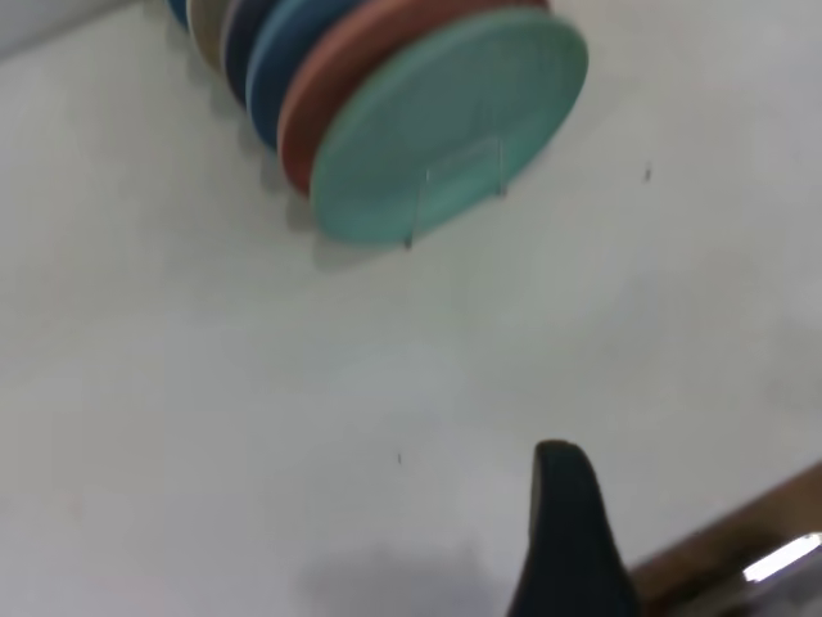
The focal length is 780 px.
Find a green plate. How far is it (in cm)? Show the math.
Pixel: (455, 115)
Opposite edges: (312, 199), (585, 44)
Apparent size = sqrt((585 - 312)^2 + (199 - 44)^2) = 314 px
Physical size: about 19.6 cm
Distance = focal length * physical size / apparent size = 780 * 19.6 / 314 = 48.7 cm
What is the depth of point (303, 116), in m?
0.45
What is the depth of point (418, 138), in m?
0.49
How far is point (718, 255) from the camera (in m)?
0.58
